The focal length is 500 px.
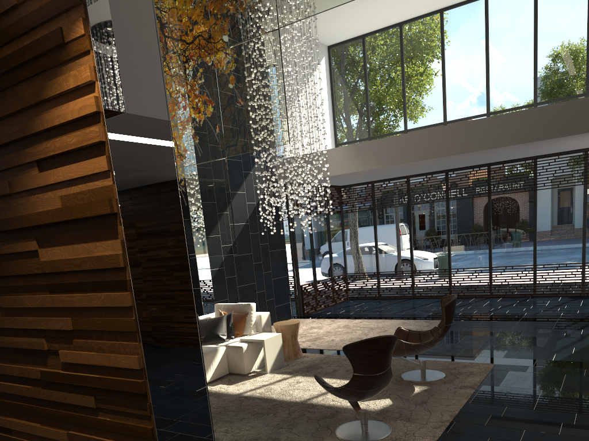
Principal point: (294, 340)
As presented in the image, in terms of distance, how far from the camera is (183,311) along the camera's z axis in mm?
1999

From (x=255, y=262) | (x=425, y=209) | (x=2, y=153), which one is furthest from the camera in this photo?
(x=425, y=209)

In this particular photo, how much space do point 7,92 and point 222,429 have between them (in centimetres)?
336

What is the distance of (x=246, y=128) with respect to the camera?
2.81 meters

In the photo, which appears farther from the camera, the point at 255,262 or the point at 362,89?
the point at 362,89

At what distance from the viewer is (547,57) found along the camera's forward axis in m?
9.31

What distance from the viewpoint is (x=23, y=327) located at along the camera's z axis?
218cm

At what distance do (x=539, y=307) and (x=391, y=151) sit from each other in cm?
395

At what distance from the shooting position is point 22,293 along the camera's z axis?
2.16 m

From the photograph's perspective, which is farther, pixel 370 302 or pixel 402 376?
pixel 370 302

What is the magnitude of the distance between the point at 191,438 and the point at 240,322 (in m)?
4.91

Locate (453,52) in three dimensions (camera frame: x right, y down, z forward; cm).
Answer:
(325, -588, 1014)

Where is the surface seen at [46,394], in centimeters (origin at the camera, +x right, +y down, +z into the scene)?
(-111, 25, 222)

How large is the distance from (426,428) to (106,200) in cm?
336

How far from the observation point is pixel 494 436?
4.01 m

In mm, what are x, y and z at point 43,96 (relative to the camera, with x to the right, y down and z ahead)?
(-894, -865, 1766)

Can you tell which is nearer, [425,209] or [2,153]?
[2,153]

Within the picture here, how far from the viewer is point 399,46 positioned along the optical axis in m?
10.7

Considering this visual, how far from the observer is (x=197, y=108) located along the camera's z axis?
9.69 feet

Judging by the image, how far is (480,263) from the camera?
10794mm

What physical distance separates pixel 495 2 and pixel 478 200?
12.1ft

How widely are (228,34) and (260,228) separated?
684 cm

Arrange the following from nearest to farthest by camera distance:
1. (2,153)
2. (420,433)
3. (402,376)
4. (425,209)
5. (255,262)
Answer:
(2,153) < (420,433) < (402,376) < (255,262) < (425,209)
